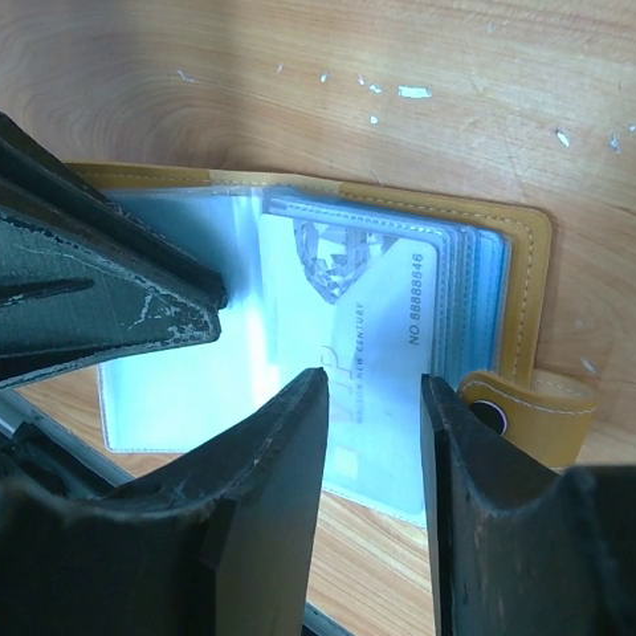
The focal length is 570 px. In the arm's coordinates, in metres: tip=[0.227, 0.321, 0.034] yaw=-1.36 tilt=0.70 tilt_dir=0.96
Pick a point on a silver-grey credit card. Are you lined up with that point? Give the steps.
Silver-grey credit card: pixel (388, 312)
Spot straight below the gripper: (386, 371)
Error right in the picture ≈ 0.001 m
Error up in the picture ≈ 0.017 m
Picture right, in the arm's axes = (cos(yaw), sin(yaw)) = (cos(-1.36), sin(-1.36)) = (0.209, -0.978)
Picture up, in the arm's axes = (-sin(yaw), cos(yaw)) = (0.978, 0.209)
Move = error right × picture right + error up × picture up = 0.001 × (0.209, -0.978) + 0.017 × (0.978, 0.209) = (0.017, 0.003) m
Goal = tip + move = (0.227, 0.321) + (0.017, 0.003) = (0.244, 0.324) m
Length of the move = √(0.017² + 0.003²) = 0.017 m
Lined up (within 0.02 m)? 0.017 < 0.02, so yes
